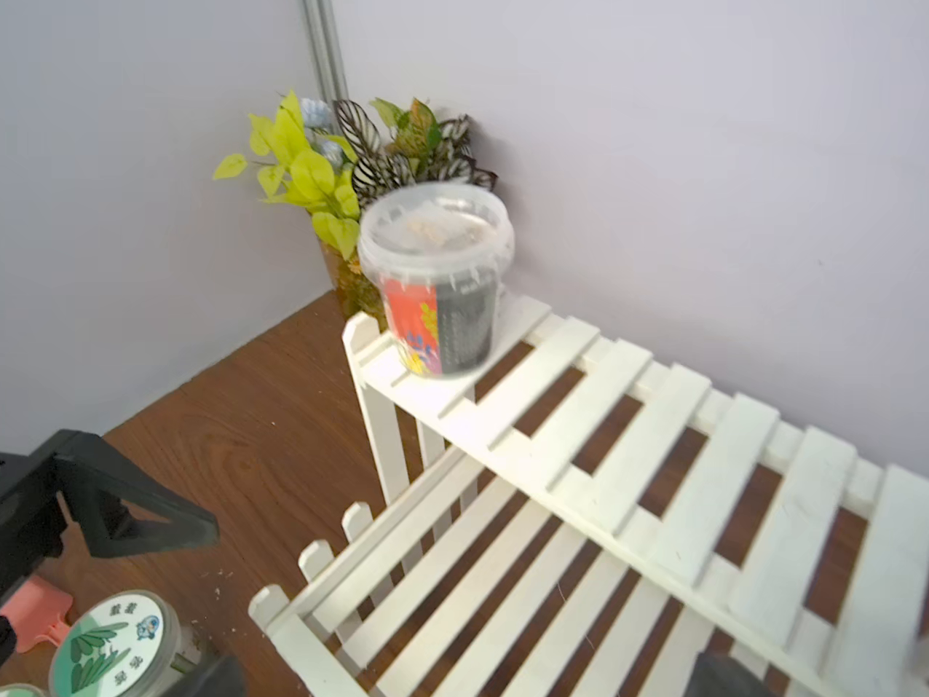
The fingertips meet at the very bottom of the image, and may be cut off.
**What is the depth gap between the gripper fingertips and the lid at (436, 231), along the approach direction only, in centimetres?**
17.3 centimeters.

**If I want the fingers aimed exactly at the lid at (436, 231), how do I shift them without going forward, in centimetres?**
Left: 1.2 centimeters / up: 5.6 centimeters.

